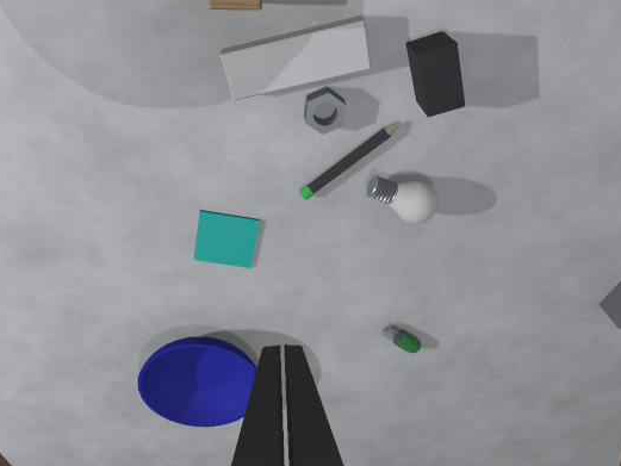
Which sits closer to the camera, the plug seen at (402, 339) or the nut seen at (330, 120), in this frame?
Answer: The nut
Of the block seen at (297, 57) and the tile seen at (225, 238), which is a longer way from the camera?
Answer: The tile
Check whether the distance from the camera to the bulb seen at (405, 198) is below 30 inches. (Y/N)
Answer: Y
